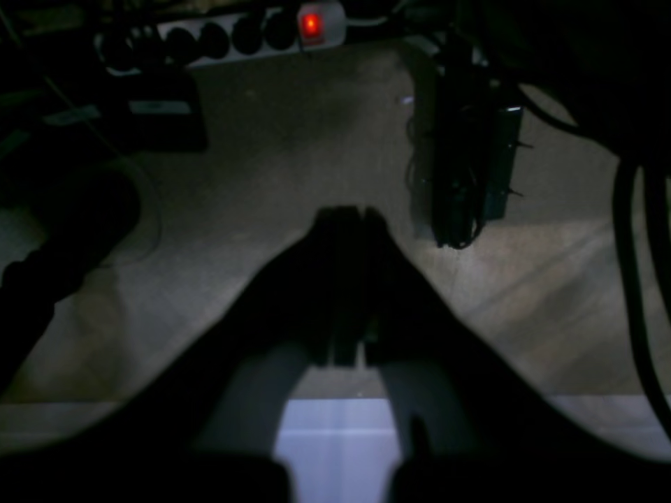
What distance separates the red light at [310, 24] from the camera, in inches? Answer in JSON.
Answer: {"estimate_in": 17.6}
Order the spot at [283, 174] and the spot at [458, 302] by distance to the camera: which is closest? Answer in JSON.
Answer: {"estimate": "spot at [283, 174]"}
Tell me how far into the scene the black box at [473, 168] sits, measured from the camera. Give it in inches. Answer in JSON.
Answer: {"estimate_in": 23.5}
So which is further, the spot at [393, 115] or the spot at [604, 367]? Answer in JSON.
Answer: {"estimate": "spot at [604, 367]"}
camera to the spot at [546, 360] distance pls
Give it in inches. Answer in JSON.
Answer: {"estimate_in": 38.4}
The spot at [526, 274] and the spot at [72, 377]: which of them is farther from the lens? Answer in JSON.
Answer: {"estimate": "spot at [72, 377]"}
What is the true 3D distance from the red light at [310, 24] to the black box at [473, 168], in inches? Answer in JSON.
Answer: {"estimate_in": 12.6}
